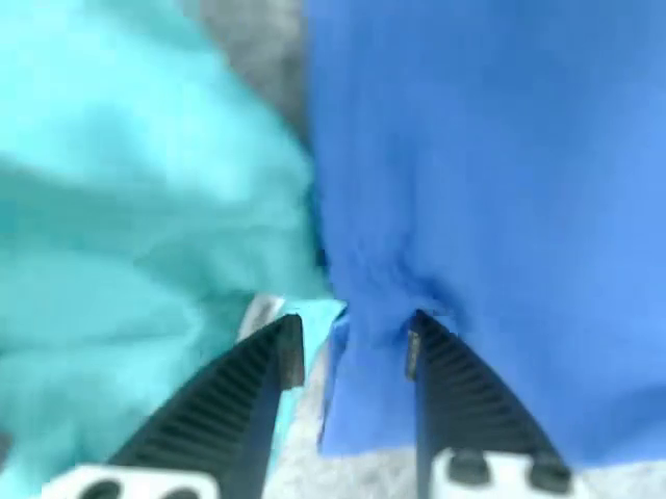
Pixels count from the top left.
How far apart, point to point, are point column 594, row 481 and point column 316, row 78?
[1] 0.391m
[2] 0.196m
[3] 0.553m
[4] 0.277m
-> 2
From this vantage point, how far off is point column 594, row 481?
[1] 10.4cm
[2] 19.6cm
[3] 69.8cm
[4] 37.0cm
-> 2
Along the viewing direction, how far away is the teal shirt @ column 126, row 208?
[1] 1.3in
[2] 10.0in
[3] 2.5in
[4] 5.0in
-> 4
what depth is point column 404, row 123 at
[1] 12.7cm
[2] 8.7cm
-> 1
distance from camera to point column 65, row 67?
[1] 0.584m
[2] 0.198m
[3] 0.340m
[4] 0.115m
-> 4
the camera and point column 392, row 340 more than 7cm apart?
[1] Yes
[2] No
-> 1
